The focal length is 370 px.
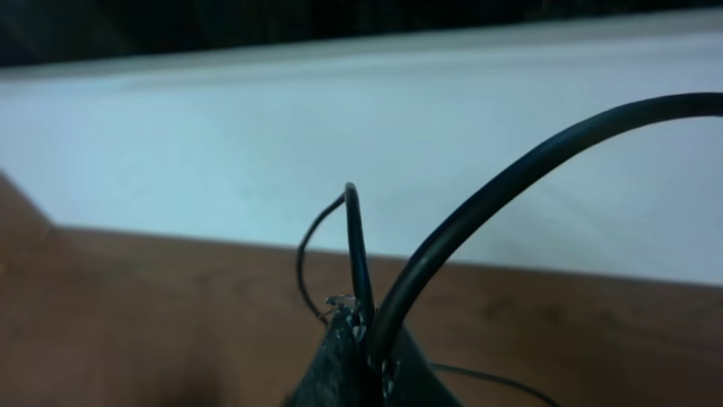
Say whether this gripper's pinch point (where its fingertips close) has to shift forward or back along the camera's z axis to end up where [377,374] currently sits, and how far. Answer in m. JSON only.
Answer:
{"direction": "back", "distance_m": 0.029}

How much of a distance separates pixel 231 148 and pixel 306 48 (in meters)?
0.22

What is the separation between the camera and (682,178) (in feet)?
1.45

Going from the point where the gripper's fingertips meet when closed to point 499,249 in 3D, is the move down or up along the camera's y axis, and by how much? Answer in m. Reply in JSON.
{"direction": "down", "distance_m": 0.042}

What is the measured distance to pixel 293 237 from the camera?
72.7 centimetres

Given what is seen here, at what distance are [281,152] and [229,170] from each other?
122 millimetres

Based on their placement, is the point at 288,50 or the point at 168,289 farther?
the point at 168,289

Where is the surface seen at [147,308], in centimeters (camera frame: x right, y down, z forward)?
(-40.3, 20.2, 69.6)

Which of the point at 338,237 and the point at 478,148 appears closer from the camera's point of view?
the point at 478,148

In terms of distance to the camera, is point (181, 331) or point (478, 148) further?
point (181, 331)

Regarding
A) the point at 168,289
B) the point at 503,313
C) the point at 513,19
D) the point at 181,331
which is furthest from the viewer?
the point at 168,289

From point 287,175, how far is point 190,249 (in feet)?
1.13

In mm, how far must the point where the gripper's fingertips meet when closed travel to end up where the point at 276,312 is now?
589

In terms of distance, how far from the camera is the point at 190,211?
2.501 ft

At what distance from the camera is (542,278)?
61.5 cm

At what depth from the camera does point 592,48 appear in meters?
0.38

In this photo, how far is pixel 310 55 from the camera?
0.48 metres

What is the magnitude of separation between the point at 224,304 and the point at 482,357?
0.45 m

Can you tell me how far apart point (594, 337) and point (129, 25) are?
0.86 m

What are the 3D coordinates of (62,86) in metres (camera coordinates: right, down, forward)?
(-0.508, -0.199, 0.624)

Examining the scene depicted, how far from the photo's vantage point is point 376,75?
1.518 ft

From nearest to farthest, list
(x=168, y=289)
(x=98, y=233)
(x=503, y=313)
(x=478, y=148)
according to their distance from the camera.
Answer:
(x=478, y=148) → (x=503, y=313) → (x=168, y=289) → (x=98, y=233)

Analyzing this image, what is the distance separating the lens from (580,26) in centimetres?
39.6

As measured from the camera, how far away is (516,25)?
1.384 ft

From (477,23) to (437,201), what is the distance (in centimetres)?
25.1

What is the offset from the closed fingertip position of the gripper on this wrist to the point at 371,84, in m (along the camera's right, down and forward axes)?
(0.017, -0.187, 0.377)

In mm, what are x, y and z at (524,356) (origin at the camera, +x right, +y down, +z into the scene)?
(240, 222, 523)
